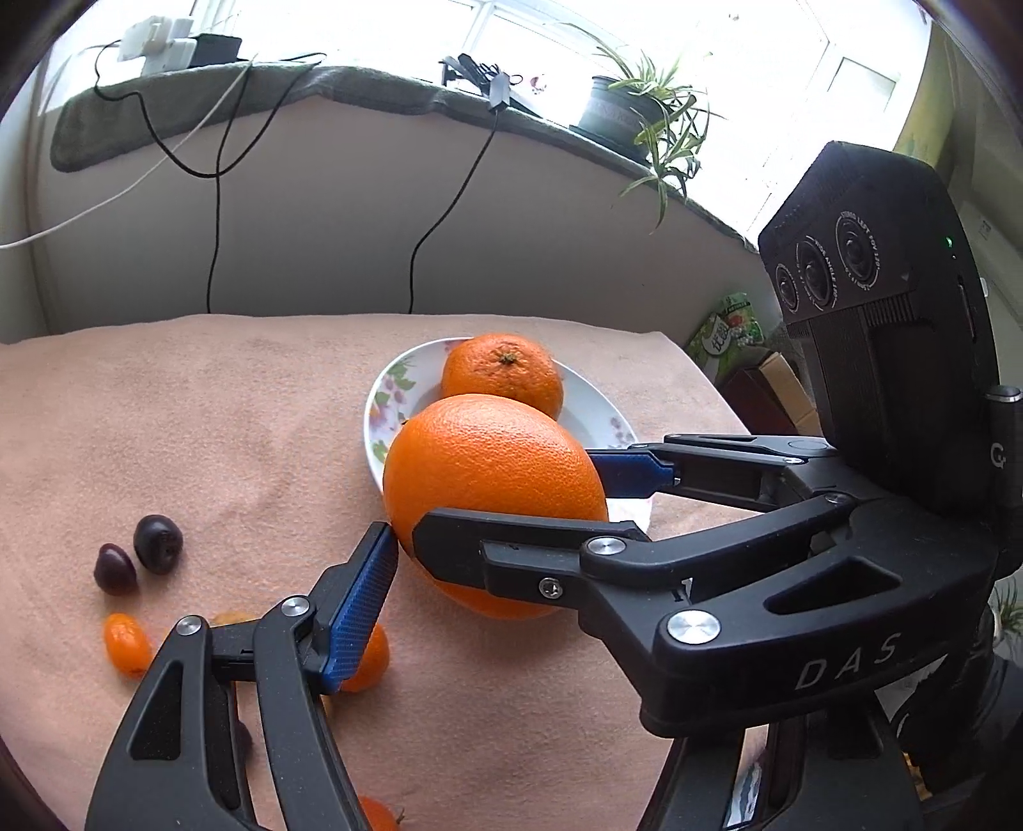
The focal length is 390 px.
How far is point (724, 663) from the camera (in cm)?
3.8
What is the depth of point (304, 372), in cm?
23.4
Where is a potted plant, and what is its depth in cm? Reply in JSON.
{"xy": [672, 119], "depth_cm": 34.4}
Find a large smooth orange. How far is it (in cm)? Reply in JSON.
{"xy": [495, 454], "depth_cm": 10.2}
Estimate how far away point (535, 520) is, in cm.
8.1
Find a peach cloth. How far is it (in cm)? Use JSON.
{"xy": [225, 425], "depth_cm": 18.6}
